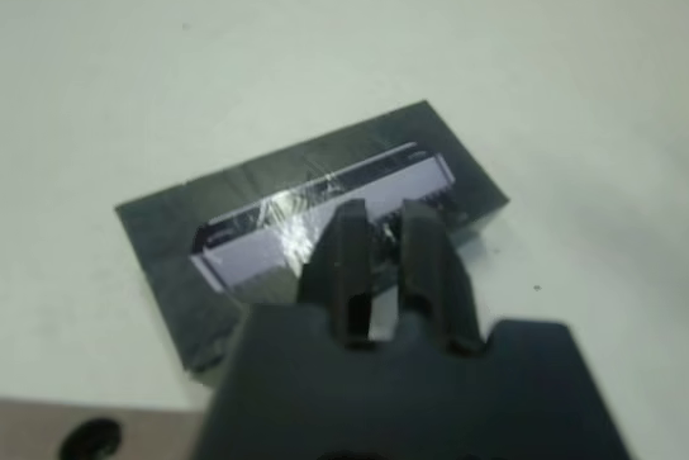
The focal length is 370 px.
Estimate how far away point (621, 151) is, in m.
0.195
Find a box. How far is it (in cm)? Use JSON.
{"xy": [223, 241], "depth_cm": 10.4}
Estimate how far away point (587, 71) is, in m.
0.224
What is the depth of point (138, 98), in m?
0.151
